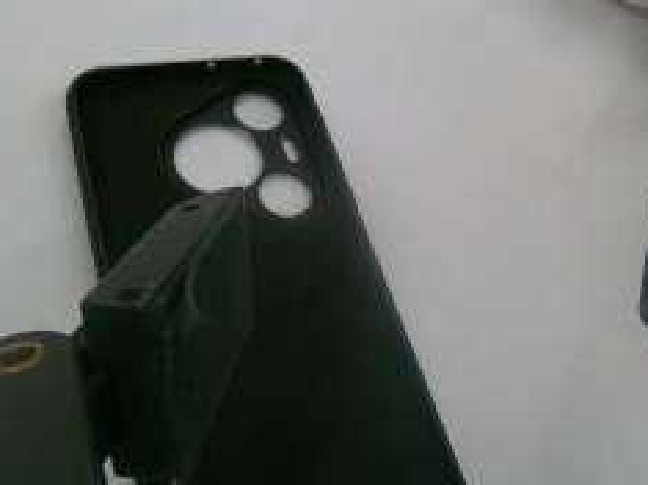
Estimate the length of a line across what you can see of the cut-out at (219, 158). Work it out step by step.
True span ≈ 2.8 cm
Endpoints: (175, 158), (260, 158)
Apparent span = 260 - 175 = 85 px
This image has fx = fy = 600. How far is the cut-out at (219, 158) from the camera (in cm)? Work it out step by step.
Distance from the camera = focal length * true span / apparent span = 600 * 2.8 / 85 = 19.8 cm
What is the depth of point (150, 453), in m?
0.072
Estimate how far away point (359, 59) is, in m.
0.247
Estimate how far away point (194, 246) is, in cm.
8.2
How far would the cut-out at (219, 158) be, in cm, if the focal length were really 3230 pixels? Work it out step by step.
Distance from the camera = focal length * true span / apparent span = 3230 * 2.8 / 85 = 106.4 cm
